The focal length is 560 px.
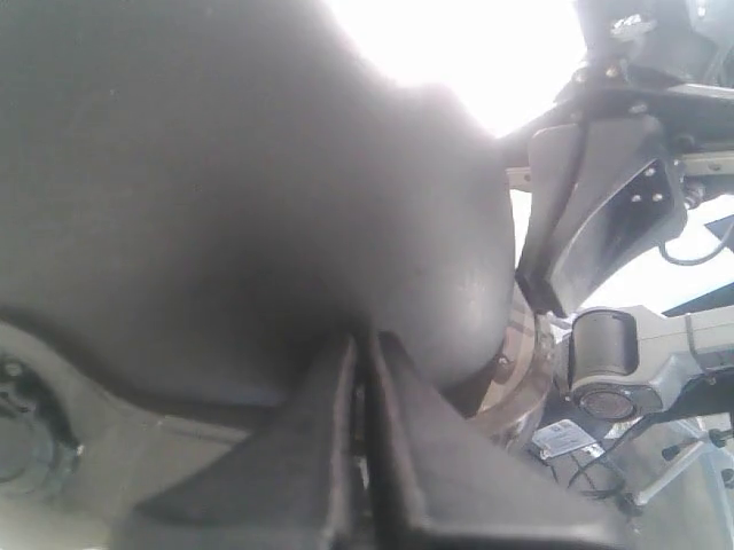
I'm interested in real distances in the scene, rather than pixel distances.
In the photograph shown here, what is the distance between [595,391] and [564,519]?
18.04 inches

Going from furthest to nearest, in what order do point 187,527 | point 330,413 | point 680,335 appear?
point 680,335 > point 330,413 > point 187,527

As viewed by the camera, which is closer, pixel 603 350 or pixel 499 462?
pixel 499 462

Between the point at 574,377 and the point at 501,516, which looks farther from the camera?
the point at 574,377

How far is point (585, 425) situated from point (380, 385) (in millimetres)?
470

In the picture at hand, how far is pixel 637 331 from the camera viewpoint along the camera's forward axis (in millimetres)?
487

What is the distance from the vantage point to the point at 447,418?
8.2 centimetres

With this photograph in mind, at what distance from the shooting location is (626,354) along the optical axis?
473mm

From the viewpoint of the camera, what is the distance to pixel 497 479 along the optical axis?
0.064 m

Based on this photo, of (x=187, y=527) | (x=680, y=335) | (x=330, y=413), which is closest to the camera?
(x=187, y=527)

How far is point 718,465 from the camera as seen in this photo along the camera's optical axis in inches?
63.31

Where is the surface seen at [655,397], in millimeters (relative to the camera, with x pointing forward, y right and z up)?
(444, 226, -115)

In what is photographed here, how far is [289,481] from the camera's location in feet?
0.204

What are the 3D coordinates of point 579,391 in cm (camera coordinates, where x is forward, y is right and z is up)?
(48.0, 18.2, -12.0)

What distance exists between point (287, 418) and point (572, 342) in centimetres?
50.0

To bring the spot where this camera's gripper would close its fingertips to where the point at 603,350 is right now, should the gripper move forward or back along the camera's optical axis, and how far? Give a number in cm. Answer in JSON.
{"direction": "forward", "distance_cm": 37.0}

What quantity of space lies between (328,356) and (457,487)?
1.71 inches

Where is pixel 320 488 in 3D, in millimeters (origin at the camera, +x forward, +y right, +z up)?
(60, -5, -25)

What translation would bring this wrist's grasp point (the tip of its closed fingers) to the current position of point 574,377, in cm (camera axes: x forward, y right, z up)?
(37.4, 18.0, -7.9)

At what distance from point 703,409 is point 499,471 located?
0.504 meters

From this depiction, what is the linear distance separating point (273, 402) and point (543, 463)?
0.520 meters

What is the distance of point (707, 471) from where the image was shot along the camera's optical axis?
5.202 ft

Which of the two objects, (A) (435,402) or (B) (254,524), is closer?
(B) (254,524)

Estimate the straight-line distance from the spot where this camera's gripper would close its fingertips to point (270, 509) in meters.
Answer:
0.066

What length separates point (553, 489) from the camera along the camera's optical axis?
63mm

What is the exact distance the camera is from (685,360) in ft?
1.480

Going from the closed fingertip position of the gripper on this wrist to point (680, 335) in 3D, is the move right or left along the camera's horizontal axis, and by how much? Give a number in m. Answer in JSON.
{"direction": "right", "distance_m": 0.254}
